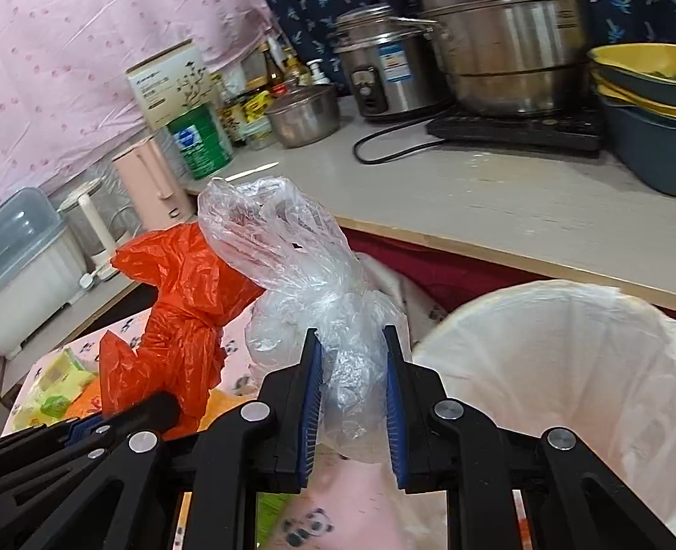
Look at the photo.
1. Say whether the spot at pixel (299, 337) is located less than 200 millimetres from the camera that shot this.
Yep.
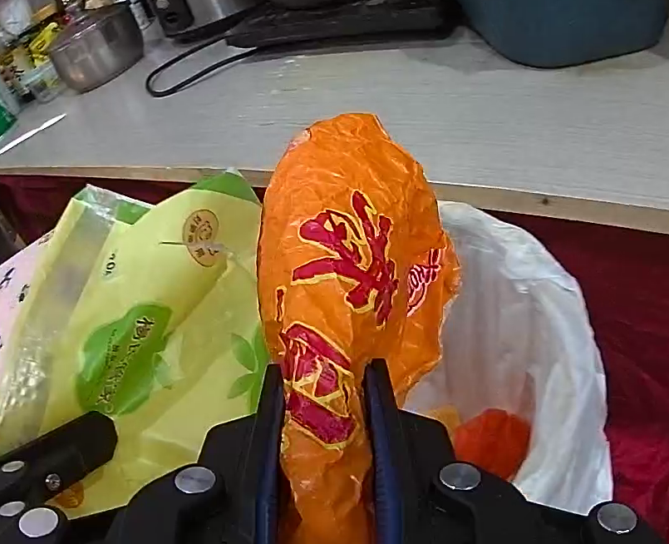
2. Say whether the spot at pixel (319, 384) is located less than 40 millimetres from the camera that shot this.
Nope.
